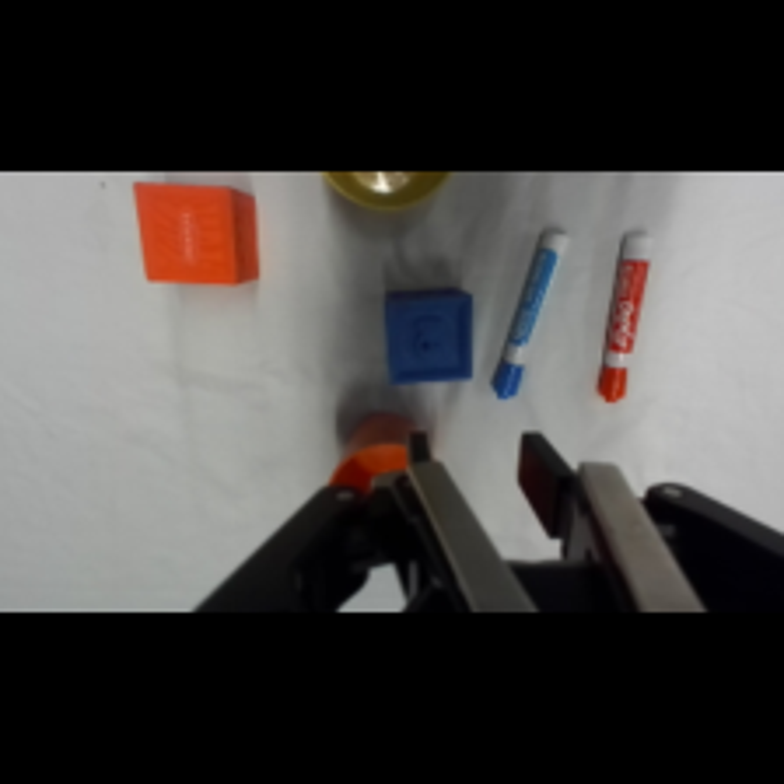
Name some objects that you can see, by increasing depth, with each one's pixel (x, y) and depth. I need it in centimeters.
- orange cube: [190, 232], 25.7 cm
- orange cup: [376, 449], 27.7 cm
- blue cube: [428, 334], 28.3 cm
- blue marker: [551, 246], 30.3 cm
- red marker: [635, 260], 30.9 cm

